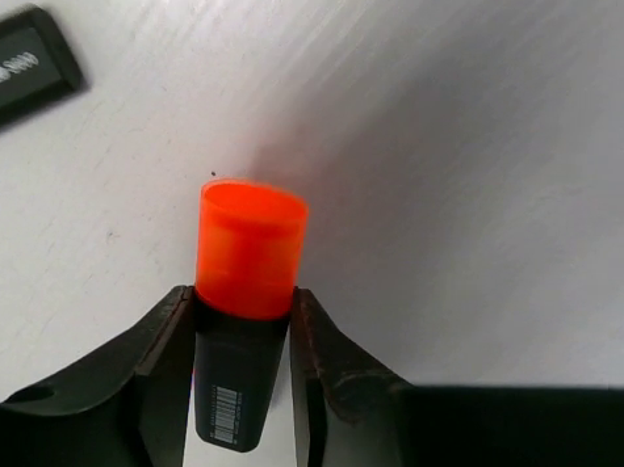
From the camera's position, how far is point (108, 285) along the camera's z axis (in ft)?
0.577

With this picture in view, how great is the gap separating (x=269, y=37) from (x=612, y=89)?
0.293 feet

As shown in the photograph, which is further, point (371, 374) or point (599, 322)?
point (599, 322)

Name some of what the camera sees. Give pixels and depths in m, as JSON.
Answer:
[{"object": "tabletop", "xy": [482, 120], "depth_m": 0.144}, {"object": "orange-capped highlighter", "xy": [248, 252], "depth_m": 0.119}]

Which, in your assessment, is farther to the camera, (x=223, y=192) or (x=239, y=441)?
(x=239, y=441)

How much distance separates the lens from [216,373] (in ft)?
0.461

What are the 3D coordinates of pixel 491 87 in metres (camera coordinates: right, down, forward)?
(0.047, -0.038, 0.140)

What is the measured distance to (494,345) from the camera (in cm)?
18.2

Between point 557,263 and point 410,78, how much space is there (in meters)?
0.075

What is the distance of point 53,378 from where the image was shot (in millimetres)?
79

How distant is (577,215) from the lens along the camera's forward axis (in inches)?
6.20

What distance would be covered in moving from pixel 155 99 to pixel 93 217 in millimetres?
47

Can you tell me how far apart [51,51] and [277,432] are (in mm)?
161

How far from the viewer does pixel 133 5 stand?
13.2cm

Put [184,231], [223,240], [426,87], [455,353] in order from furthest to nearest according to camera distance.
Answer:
[455,353] > [184,231] > [426,87] > [223,240]

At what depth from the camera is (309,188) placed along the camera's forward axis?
0.156 metres

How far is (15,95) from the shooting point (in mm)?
132

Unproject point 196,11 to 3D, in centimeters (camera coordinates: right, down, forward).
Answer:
(-3.0, -5.8, 13.2)
